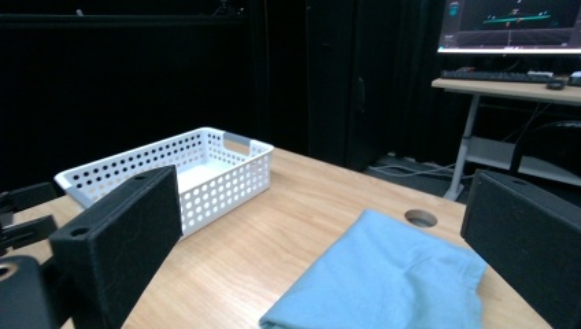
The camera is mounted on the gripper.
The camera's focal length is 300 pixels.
> Determine whether the spot at [255, 111] is positioned farther from the camera than the spot at [492, 92].
Yes
> nearer the camera? the spot at [521, 266] or the spot at [324, 66]
The spot at [521, 266]
> Is distance camera to the spot at [398, 126] smaller than 1 m?
No
